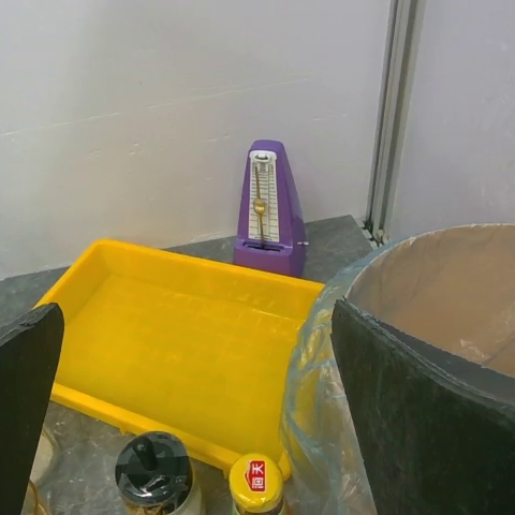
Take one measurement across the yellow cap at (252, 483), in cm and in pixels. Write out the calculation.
True span ≈ 3.2 cm
Endpoints: (230, 483), (282, 483)
Span in pixels = 282 - 230 = 52 px
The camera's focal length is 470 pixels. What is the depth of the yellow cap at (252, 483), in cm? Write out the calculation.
Depth = focal length × true span / span in pixels = 470 × 3.2 / 52 = 28.9 cm
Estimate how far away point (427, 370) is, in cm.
8.9
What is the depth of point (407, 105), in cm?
61.7
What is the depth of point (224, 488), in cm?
46.3
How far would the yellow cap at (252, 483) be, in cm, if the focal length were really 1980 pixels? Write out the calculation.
Depth = focal length × true span / span in pixels = 1980 × 3.2 / 52 = 121.8 cm
